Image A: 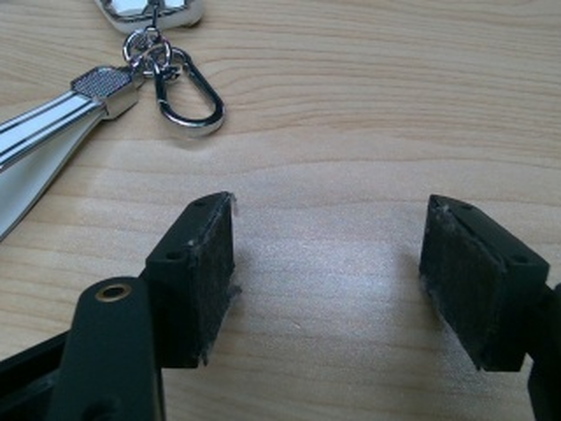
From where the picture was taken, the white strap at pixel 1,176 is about 0.117 m away.
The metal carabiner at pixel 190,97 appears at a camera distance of 0.142 m.
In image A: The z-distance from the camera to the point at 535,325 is 0.066 m.
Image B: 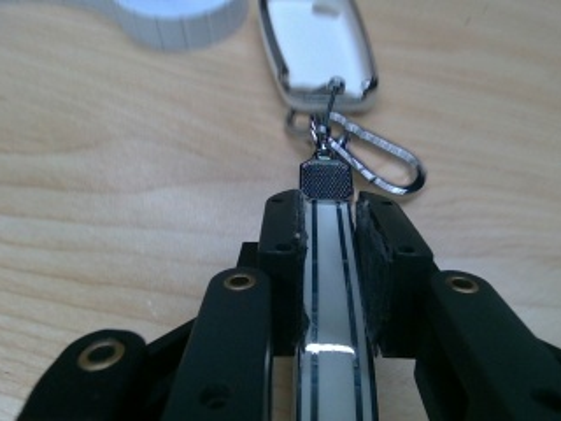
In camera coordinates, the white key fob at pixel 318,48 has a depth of 0.152 m.
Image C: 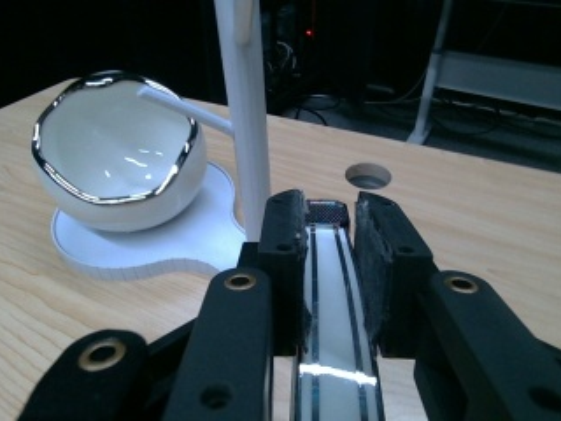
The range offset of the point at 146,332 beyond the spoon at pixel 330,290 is 0.188 m.
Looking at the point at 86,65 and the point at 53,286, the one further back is the point at 86,65.
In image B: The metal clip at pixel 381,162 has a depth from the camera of 0.138 m.
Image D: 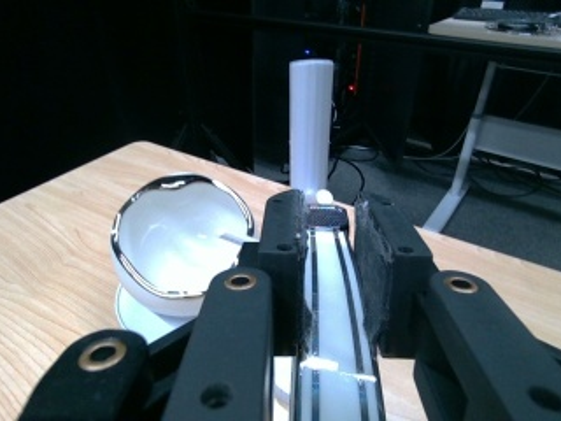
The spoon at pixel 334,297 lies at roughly 0.086 m from the camera.
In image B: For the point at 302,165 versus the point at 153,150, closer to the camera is the point at 302,165.
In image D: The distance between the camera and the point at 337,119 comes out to 1.922 m.
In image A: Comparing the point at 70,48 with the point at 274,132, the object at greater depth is the point at 70,48.
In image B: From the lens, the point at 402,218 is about 0.089 m away.
